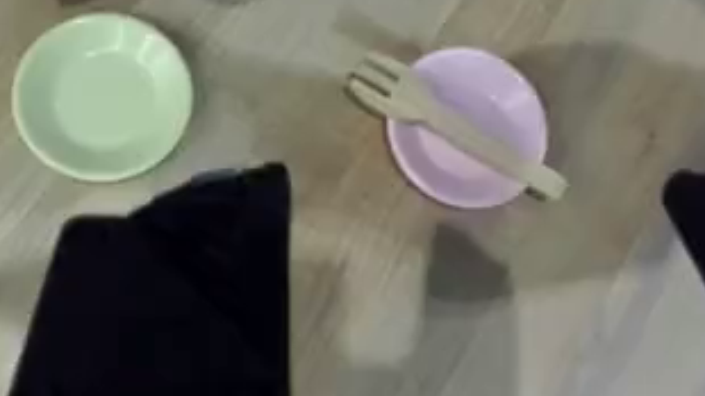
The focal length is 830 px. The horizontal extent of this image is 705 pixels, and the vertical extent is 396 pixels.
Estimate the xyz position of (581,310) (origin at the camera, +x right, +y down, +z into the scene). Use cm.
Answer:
(10.7, 5.2, 40.6)

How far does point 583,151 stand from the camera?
1.386ft

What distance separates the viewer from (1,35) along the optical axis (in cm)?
36.9

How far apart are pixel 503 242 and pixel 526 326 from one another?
4.0 cm

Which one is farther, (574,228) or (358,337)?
(574,228)

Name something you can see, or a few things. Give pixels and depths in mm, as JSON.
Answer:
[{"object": "pink plate", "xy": [465, 124], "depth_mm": 393}]

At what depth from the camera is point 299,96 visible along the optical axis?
1.298ft

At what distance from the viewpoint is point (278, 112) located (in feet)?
1.284

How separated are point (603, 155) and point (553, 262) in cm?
6.2

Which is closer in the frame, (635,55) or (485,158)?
(485,158)

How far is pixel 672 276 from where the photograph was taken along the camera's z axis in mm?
419

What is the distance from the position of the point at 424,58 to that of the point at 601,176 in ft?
0.351

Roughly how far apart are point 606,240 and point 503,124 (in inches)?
2.97

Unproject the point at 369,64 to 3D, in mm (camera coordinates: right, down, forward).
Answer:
(8, -63, 391)

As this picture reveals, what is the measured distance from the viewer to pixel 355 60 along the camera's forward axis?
40.5cm

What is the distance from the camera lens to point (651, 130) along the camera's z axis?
1.421 ft

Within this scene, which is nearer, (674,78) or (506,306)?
(506,306)

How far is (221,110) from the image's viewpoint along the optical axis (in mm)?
386
